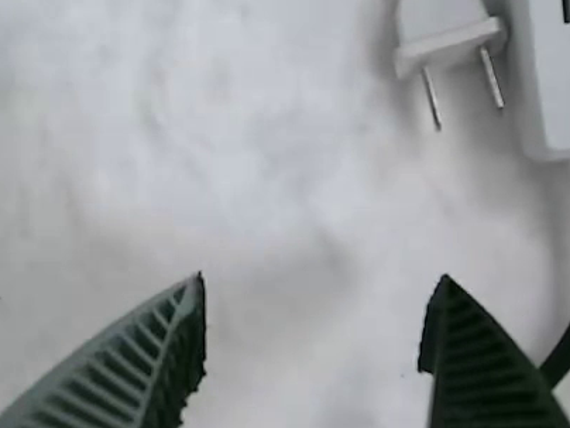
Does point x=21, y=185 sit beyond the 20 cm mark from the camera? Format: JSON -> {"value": false}
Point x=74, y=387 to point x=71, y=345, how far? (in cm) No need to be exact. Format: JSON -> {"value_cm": 6}
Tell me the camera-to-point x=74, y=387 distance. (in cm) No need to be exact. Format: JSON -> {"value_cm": 9}
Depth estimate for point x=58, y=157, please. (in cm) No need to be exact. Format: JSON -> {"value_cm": 14}
